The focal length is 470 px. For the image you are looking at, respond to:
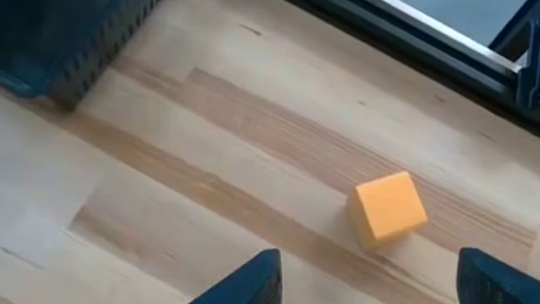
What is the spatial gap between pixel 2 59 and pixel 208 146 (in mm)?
124

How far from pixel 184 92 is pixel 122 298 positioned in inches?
4.70

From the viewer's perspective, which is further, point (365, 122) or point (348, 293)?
point (365, 122)

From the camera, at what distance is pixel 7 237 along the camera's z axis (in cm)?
24.8

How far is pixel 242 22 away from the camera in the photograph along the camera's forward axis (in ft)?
0.99

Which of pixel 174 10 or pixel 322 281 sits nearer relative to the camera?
pixel 322 281

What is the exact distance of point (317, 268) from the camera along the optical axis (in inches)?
9.71

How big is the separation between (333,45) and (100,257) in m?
0.18

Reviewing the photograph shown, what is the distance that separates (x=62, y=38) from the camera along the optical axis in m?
0.29

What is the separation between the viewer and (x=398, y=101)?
11.36 inches

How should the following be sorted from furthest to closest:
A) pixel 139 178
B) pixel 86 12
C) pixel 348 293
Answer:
1. pixel 86 12
2. pixel 139 178
3. pixel 348 293

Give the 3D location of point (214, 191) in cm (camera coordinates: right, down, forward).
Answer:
(-3.0, 2.2, 26.1)

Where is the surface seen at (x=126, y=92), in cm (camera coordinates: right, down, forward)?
(-8.0, -3.3, 28.1)

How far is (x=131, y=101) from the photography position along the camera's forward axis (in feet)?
0.92

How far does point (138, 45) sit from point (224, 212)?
11.5 centimetres

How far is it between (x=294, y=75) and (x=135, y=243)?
134 millimetres

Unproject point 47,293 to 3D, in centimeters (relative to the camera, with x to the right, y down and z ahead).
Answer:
(-10.8, 7.0, 23.8)

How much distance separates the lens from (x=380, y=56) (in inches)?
11.79

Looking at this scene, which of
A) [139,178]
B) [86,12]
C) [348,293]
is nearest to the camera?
[348,293]

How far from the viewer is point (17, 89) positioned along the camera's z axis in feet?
0.73

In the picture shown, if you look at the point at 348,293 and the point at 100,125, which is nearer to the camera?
the point at 348,293

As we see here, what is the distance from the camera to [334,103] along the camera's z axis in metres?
0.28

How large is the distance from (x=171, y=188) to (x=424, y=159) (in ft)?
0.49
